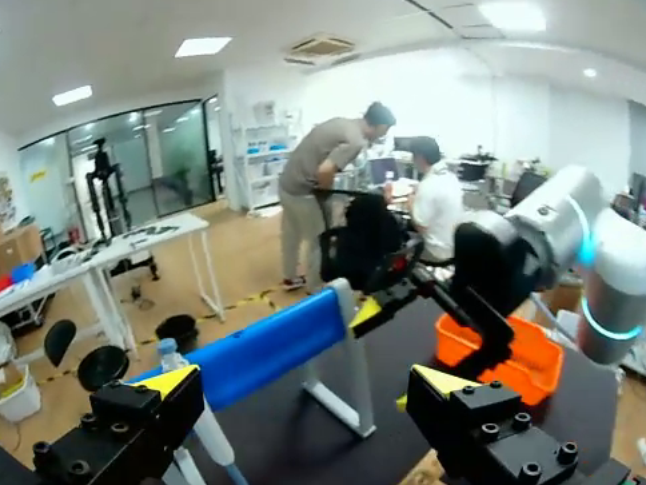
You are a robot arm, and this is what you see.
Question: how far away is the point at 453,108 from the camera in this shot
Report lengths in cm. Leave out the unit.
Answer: 448.8

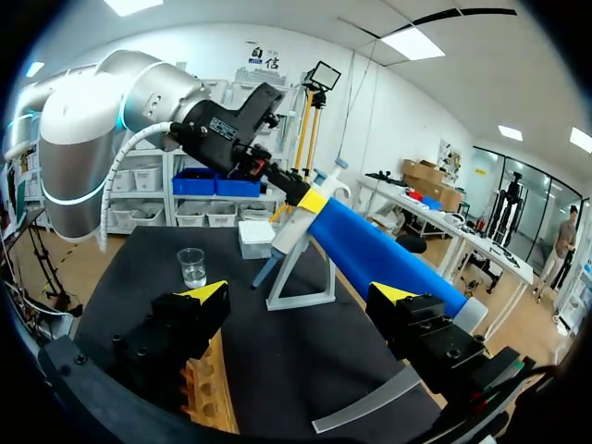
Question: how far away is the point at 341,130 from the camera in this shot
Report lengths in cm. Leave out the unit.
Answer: 240.0

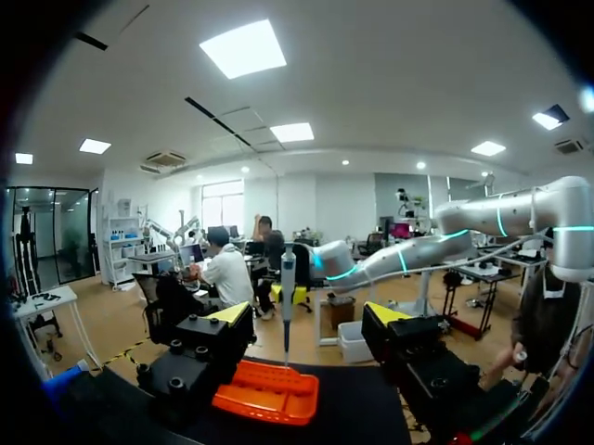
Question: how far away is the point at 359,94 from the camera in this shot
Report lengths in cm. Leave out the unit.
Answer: 175.5

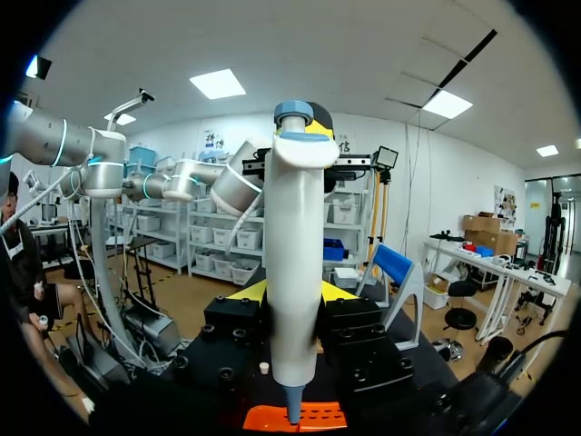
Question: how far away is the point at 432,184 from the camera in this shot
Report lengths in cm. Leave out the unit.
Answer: 252.6

